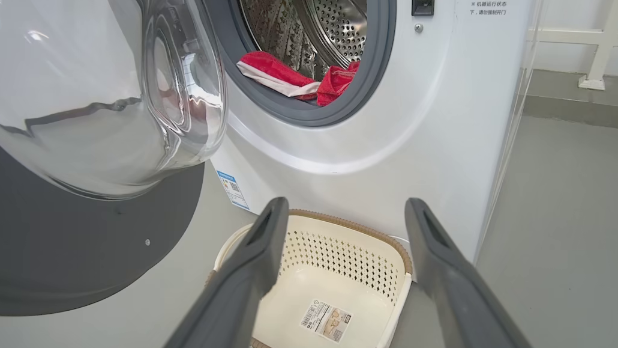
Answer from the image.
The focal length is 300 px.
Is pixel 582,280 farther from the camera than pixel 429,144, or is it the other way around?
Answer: Pixel 582,280
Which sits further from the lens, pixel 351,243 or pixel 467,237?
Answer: Pixel 351,243
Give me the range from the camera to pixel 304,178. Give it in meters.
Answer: About 0.514 m
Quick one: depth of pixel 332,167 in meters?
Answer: About 0.465 m
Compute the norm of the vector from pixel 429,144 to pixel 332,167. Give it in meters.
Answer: About 0.177 m
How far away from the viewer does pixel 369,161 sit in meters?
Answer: About 0.402 m
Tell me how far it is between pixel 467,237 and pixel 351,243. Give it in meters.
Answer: About 0.193 m
